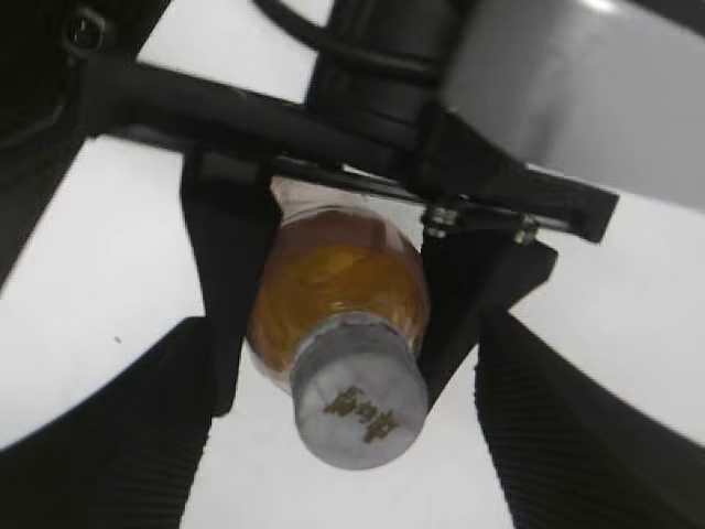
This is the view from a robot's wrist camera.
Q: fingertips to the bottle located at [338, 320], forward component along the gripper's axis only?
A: 1.5cm
